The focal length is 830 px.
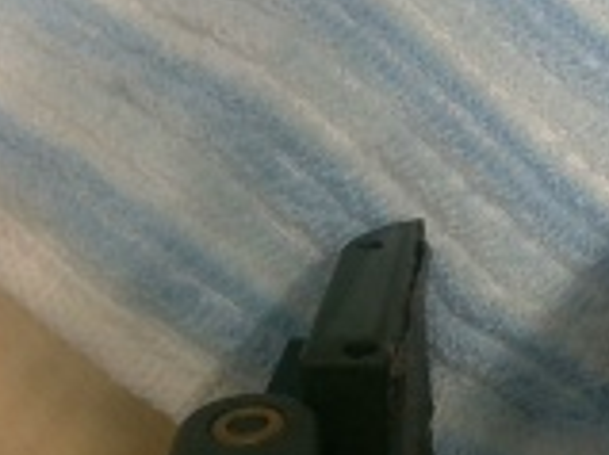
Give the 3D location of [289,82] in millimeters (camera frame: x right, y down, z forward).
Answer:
(-1, -19, 114)

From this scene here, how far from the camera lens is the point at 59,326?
0.349ft

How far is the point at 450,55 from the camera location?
0.116 m

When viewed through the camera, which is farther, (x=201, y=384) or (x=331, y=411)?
(x=201, y=384)

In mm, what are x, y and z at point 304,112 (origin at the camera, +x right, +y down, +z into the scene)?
(1, -15, 112)

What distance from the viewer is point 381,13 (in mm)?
119

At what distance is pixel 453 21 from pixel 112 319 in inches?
2.40

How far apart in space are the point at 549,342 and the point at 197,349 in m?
0.044

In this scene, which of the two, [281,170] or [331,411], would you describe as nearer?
[331,411]

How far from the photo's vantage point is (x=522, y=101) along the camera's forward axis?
113mm

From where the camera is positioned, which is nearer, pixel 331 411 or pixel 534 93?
pixel 331 411

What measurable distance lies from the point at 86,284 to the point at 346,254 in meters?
0.033

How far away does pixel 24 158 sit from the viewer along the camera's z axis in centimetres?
11.1

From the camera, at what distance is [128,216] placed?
0.350 ft

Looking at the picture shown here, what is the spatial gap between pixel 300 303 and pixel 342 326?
25mm

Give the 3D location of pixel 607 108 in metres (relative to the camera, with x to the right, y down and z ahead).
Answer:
(0.043, -0.017, 0.114)

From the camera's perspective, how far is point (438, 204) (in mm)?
110

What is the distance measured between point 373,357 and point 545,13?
0.069m

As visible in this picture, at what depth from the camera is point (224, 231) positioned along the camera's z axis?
10.6 cm

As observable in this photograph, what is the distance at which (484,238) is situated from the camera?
0.108 meters
